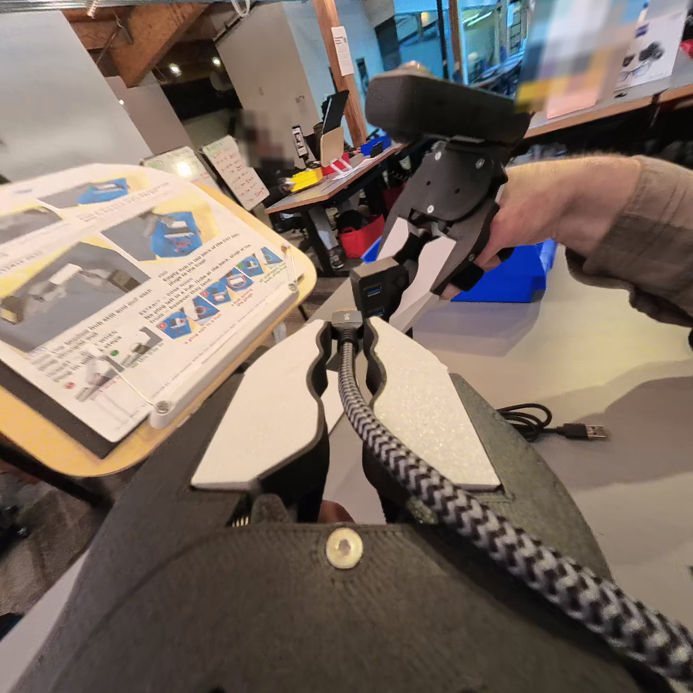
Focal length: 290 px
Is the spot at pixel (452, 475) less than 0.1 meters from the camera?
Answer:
Yep.
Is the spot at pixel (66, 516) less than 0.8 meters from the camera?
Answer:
Nope.
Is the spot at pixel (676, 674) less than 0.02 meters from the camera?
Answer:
Nope.
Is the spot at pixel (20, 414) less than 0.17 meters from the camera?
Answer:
Nope.
